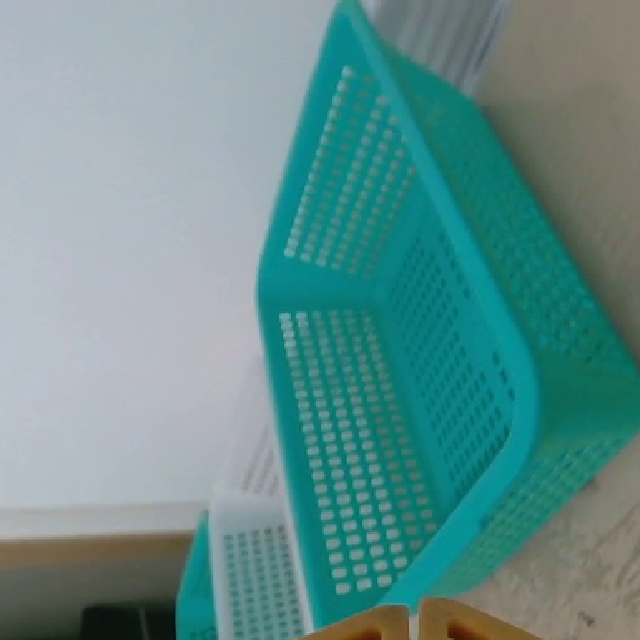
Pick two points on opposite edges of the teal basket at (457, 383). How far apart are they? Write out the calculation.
Actual size ≈ 29.7 cm
Edge pixels: (394, 49), (493, 569)
Size in the image = √((493 - 394)² + (569 - 49)²) = 529 px
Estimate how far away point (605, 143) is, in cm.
34.4
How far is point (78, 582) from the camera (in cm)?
93.7
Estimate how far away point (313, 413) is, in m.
0.50
